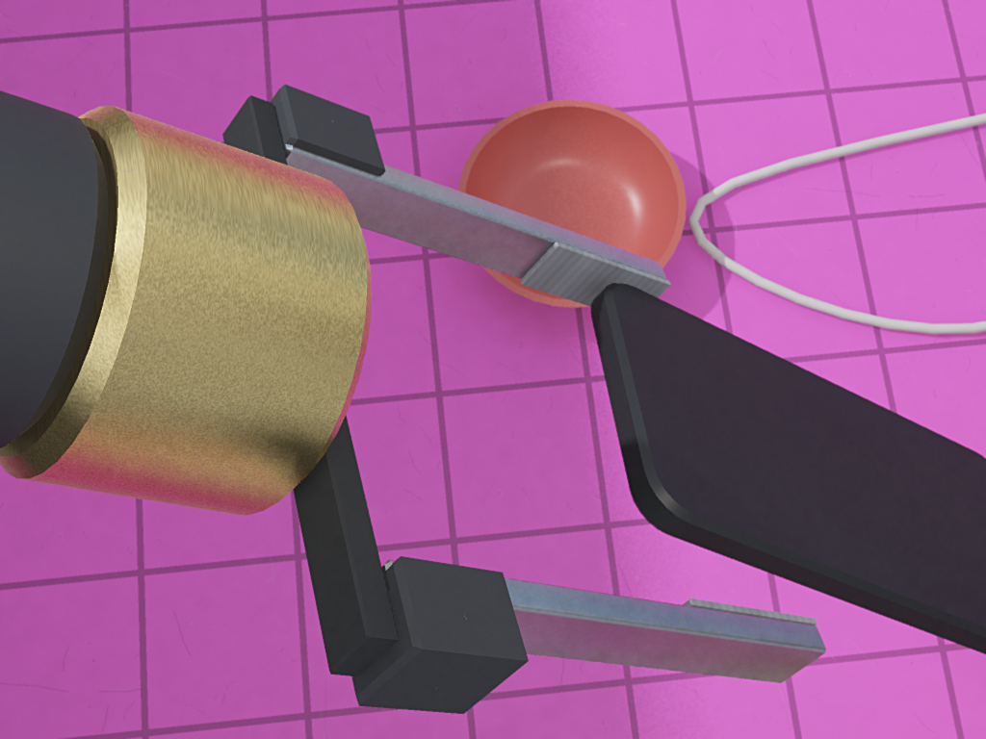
Question: How far does the bowl at (581, 179) sit from the point at (2, 57) (centimetres)? Format: JSON
Answer: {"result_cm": 25.2}

Question: Which is closer: the point at (526, 602), the point at (63, 33)? Format: JSON
Answer: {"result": "point at (526, 602)"}

Question: depth from camera for the bowl at (581, 179)
Report lengths in centimetres. Format: JSON
Answer: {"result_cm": 58.7}

Question: Measure the straight-line distance from the point at (435, 266) to the point at (698, 232). Report lengths in centimetres. Format: JSON
Answer: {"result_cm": 10.8}

Question: Checking: how far is the point at (526, 602) from the point at (63, 33) (centimetres)? Format: JSON
Answer: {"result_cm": 46.0}

Question: Quick one: the point at (308, 529) or the point at (2, 57), which is farther out from the camera? Format: JSON
Answer: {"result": "point at (2, 57)"}

